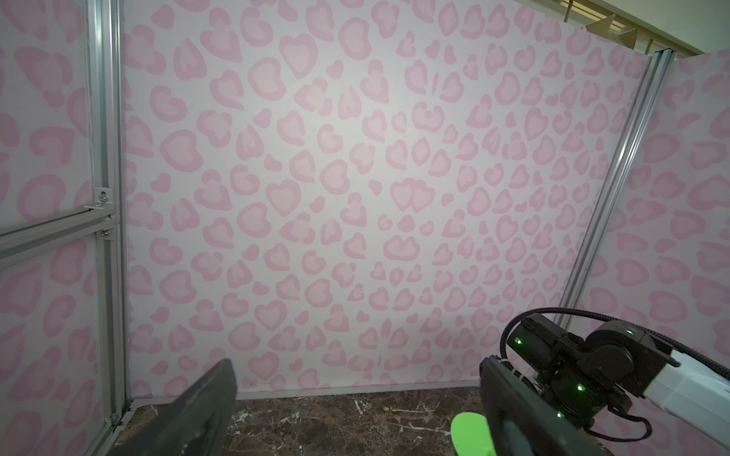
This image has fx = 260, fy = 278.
distance from camera to the spot at pixel column 529, row 361?
40.4 centimetres
From where the camera stands, is the spot at pixel column 197, row 112 or the spot at pixel column 407, row 77 closer?
the spot at pixel column 197, row 112
Depth order question: does the spot at pixel column 586, row 157 come after the spot at pixel column 274, row 51 going away from the camera? Yes or no?
yes
How long would a straight line from the spot at pixel column 274, row 51 to the spot at pixel column 407, row 77 be?
28.0 centimetres
What is the depth value of the spot at pixel column 154, row 129?
46.6 centimetres
Work out how far the spot at pixel column 586, row 157 is from the spot at pixel column 197, row 112.
97.4 centimetres
What is the depth value of the spot at pixel column 557, row 98?
65.8 centimetres
